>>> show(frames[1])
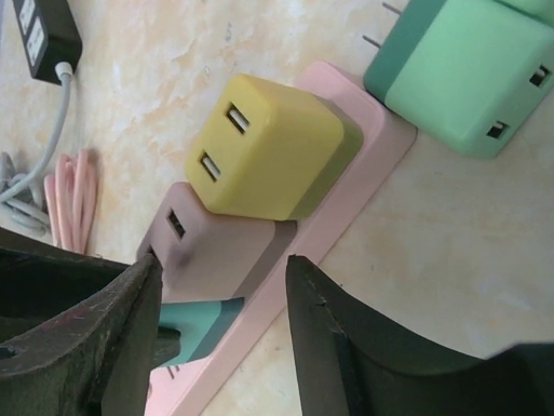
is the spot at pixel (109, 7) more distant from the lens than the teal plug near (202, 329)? yes
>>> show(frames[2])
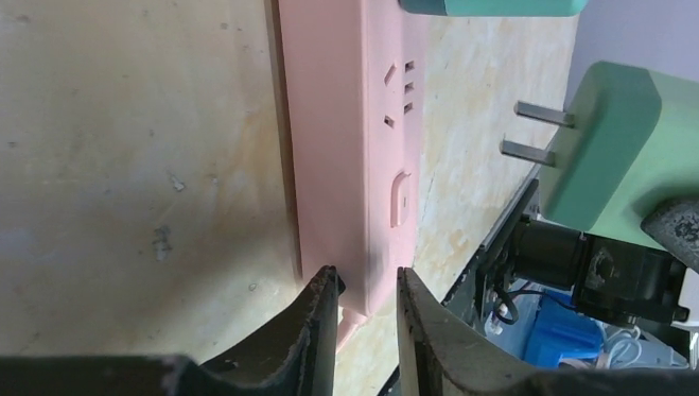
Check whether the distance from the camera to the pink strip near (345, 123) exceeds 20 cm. no
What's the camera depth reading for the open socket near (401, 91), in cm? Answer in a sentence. The camera is separated from the open socket near (401, 91) by 13.6 cm.
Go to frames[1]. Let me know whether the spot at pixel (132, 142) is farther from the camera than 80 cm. no
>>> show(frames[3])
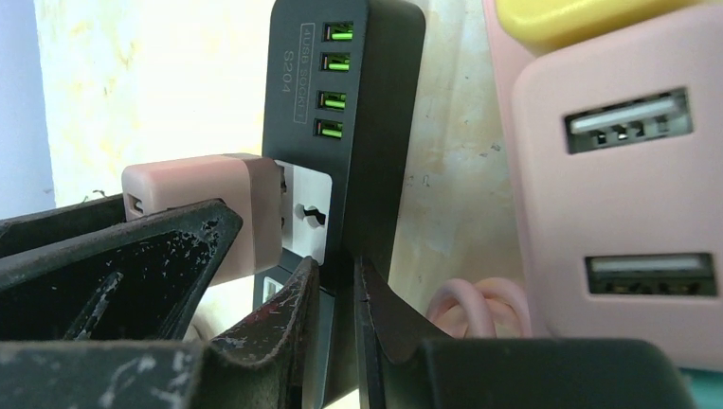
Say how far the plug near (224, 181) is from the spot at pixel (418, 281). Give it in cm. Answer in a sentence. In the real scene, the plug near (224, 181) and the spot at pixel (418, 281) are separated by 8.1 cm, point to point.
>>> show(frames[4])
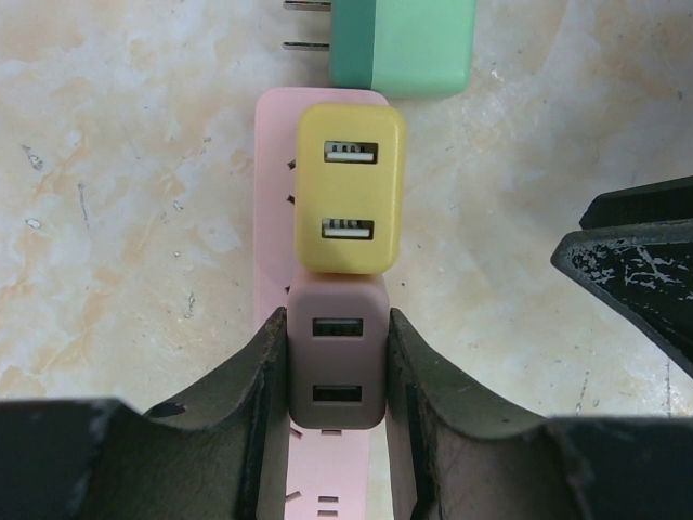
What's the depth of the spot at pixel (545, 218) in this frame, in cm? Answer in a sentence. The distance from the camera to the spot at pixel (545, 218) is 18.5 cm.
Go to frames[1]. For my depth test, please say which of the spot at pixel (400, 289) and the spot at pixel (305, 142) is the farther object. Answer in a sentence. Given the spot at pixel (400, 289) and the spot at pixel (305, 142), the farther one from the lens is the spot at pixel (400, 289).
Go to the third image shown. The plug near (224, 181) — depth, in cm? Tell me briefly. The depth of the plug near (224, 181) is 12.4 cm.
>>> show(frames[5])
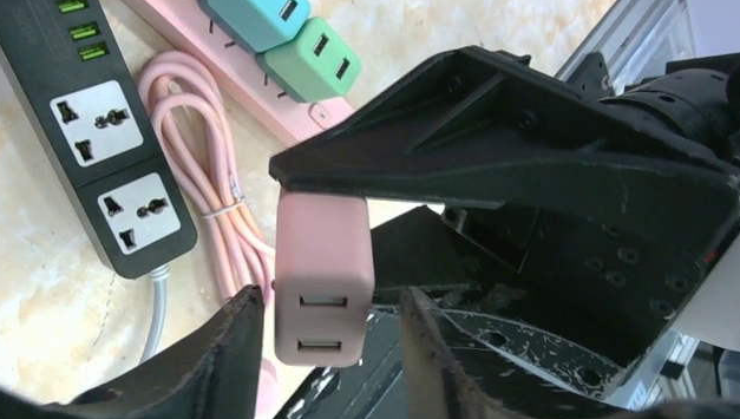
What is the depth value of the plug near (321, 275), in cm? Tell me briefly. The camera depth at the plug near (321, 275) is 12.8 cm.
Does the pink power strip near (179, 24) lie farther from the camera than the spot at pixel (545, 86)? yes
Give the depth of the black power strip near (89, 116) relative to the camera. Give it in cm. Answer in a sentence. Along the camera's viewing axis, the black power strip near (89, 116) is 23.9 cm out.
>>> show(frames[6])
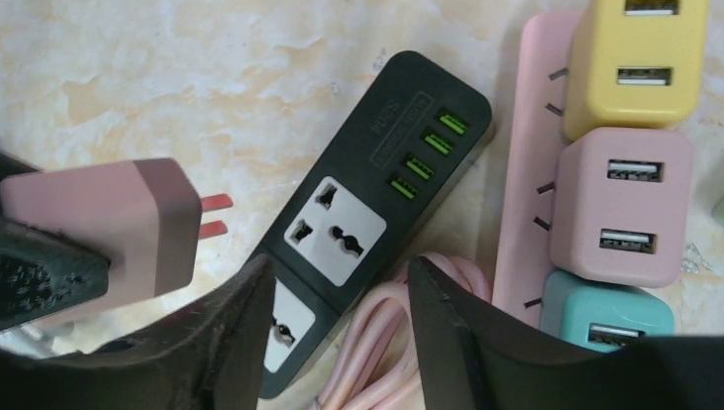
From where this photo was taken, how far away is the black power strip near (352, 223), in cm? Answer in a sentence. From the lens, the black power strip near (352, 223) is about 17.5 cm away.
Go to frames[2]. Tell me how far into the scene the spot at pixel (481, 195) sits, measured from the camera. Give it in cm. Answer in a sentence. Looking through the camera, the spot at pixel (481, 195) is about 35.6 cm away.
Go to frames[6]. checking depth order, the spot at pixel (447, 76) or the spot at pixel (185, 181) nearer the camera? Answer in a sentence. Between the spot at pixel (185, 181) and the spot at pixel (447, 76), the nearer to the camera turns out to be the spot at pixel (185, 181).
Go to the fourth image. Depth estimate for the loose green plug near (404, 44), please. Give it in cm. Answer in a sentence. From the lens, the loose green plug near (404, 44) is about 14.5 cm away.
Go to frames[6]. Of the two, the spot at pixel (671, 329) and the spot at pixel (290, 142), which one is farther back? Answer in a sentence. Between the spot at pixel (671, 329) and the spot at pixel (290, 142), the greater distance from the camera belongs to the spot at pixel (290, 142).
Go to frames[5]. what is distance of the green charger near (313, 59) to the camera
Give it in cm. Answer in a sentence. Measured from the camera, the green charger near (313, 59) is 26.6 cm away.
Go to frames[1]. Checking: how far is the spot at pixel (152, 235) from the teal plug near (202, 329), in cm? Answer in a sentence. The teal plug near (202, 329) lies at a distance from the spot at pixel (152, 235) of about 4.6 cm.
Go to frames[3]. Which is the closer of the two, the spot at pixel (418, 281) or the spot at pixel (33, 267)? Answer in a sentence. Between the spot at pixel (33, 267) and the spot at pixel (418, 281), the nearer to the camera turns out to be the spot at pixel (33, 267).
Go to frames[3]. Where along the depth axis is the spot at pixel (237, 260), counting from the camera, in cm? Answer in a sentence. The spot at pixel (237, 260) lies at roughly 12.9 cm from the camera.
